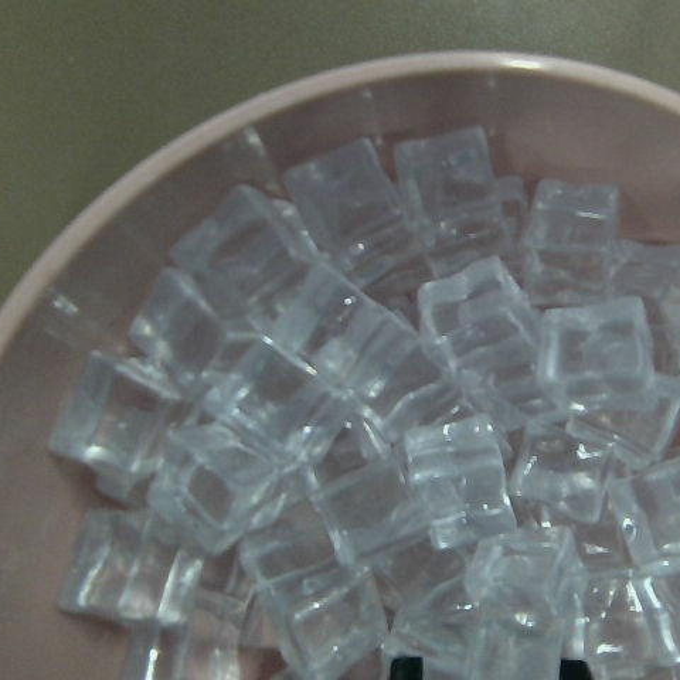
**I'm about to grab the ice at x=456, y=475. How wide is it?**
~0.022 m.

